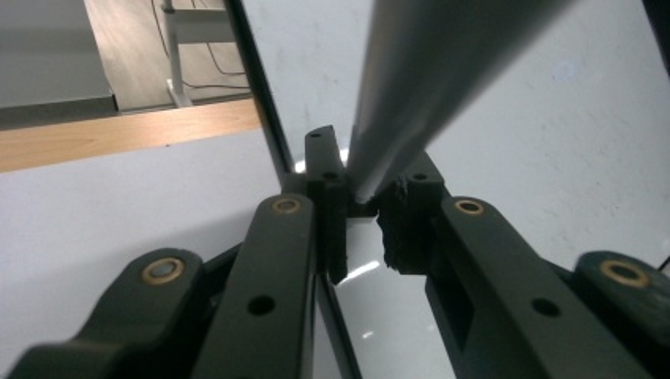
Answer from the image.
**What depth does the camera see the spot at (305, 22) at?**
Roughly 13.0 cm.

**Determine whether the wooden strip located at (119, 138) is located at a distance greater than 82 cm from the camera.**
No.

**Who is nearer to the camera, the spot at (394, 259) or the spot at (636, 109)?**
The spot at (394, 259).

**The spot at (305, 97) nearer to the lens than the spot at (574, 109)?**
Yes.

